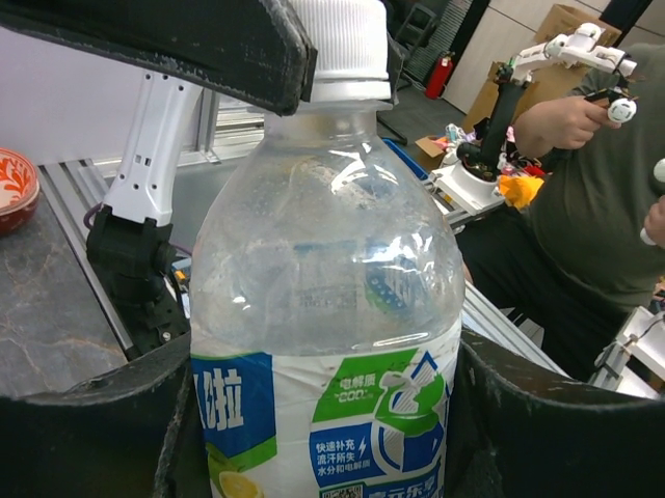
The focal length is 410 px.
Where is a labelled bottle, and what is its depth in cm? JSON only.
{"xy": [328, 277], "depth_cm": 7.6}
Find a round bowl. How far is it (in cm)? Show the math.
Location: (19, 182)
Edge pixels: (19, 155), (19, 226)
Size in pixels = 226 - 155 = 71 px
Physical size ≈ 9.9 cm
Distance = focal length × physical size / size in pixels = 410 × 9.9 / 71 = 57.2 cm
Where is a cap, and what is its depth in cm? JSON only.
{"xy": [347, 31], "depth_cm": 7.6}
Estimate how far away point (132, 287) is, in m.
0.498
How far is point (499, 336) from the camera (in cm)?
73.4
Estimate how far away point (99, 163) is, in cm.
71.0
